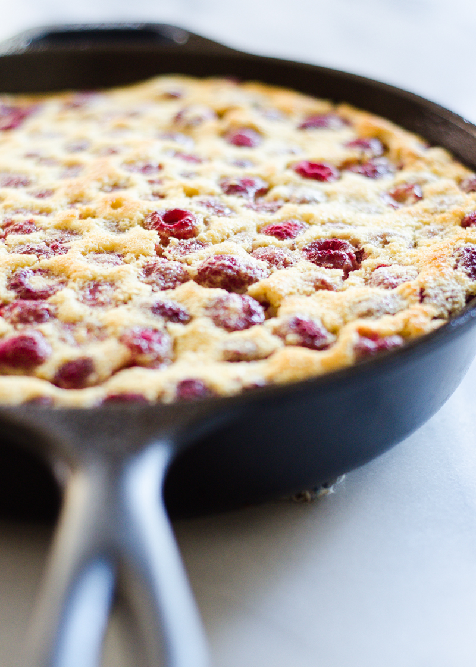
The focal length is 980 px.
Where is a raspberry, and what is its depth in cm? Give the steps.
Pixel: (229, 273)
Endpoints: (197, 273), (267, 273)
Size in pixels = 267 - 197 = 70 px
Physical size ≈ 2.2 cm
Distance from the camera = focal length · physical size / size in pixels = 980 · 2.2 / 70 = 30.8 cm
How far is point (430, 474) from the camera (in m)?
0.297
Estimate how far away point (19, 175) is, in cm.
37.0
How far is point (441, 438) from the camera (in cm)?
31.2
